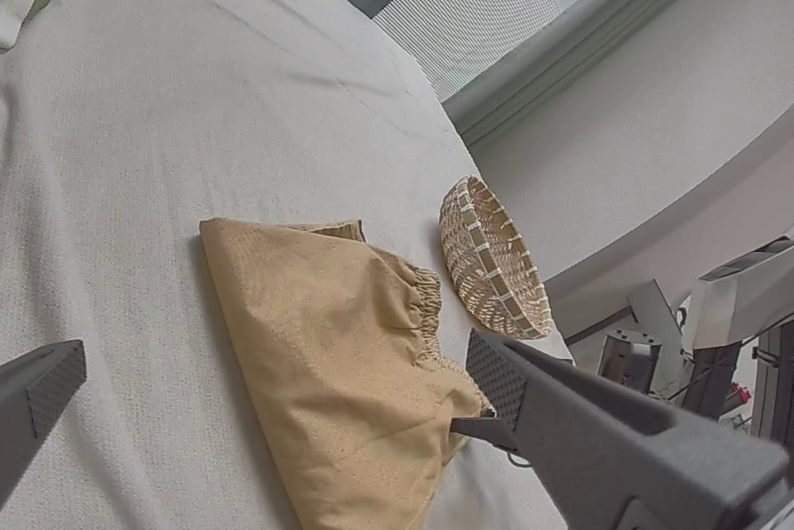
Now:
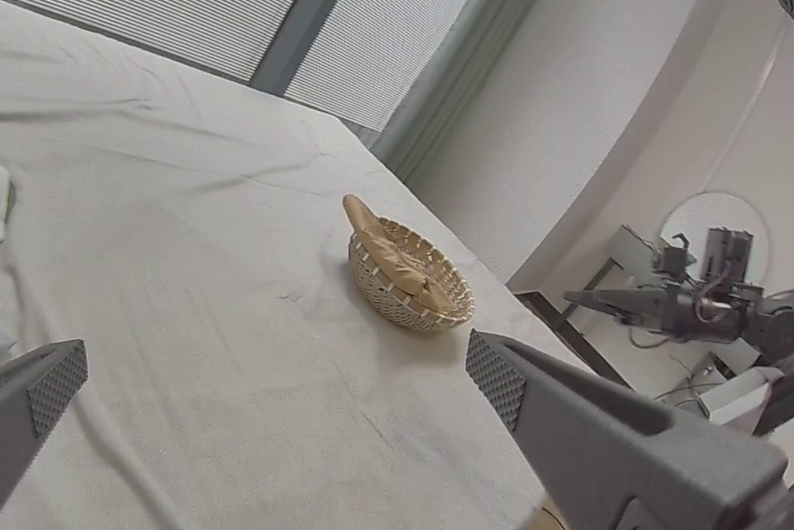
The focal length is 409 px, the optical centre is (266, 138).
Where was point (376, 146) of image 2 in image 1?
[445, 107]
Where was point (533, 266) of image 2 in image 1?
[557, 283]
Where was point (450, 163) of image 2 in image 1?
[510, 152]
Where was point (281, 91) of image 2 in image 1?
[368, 17]
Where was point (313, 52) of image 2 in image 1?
out of view
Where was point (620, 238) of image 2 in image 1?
[645, 290]
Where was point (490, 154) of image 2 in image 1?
[554, 158]
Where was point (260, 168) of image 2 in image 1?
[352, 79]
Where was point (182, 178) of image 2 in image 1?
[271, 55]
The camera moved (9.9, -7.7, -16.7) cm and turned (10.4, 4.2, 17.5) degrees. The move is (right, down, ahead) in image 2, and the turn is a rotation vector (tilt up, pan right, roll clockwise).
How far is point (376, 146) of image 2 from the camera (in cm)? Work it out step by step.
In image 1: (445, 107)
Lens distortion: too large to triangulate
Depth by eye: about 204.2 cm
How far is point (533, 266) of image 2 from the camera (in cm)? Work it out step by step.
In image 1: (557, 283)
Lens distortion: too large to triangulate
Depth by eye: about 184.7 cm
